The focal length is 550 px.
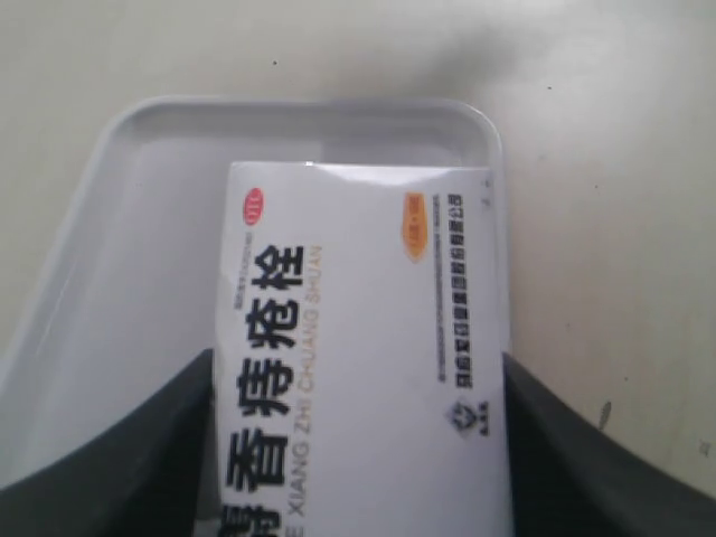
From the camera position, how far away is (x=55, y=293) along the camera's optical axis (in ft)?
0.79

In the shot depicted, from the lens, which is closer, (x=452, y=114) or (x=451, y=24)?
(x=452, y=114)

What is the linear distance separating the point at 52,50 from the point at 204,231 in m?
0.17

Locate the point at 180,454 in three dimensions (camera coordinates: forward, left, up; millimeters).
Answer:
(82, 26, -31)

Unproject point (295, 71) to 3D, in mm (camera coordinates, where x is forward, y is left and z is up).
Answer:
(300, 33, 94)

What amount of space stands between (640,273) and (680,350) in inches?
1.28

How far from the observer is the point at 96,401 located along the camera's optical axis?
0.22m

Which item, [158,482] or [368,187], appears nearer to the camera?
[158,482]

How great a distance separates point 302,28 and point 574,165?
17.0cm

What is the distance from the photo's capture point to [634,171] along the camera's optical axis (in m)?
0.24

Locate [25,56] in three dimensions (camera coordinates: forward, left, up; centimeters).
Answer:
(33.0, 19.6, 11.1)

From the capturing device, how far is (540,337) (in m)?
0.21

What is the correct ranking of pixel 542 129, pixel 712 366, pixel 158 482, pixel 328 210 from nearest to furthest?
pixel 158 482 < pixel 328 210 < pixel 712 366 < pixel 542 129

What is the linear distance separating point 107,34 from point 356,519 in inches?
13.31

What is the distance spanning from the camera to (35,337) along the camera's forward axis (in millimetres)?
231

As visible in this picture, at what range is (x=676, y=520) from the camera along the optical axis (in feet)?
0.20

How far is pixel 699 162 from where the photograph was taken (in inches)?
9.56

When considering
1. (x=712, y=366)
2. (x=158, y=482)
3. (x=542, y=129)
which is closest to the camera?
(x=158, y=482)

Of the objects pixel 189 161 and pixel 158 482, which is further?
pixel 189 161

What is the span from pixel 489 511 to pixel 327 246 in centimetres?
5.5

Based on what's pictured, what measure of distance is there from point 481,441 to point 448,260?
0.106ft

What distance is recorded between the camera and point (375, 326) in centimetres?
9.9

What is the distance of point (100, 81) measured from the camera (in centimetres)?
31.2
